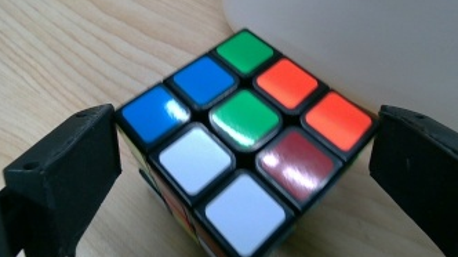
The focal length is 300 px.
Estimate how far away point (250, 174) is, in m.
0.068
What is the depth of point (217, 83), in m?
0.082
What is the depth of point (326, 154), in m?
0.075
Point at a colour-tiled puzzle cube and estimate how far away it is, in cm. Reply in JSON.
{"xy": [246, 137], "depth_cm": 7.3}
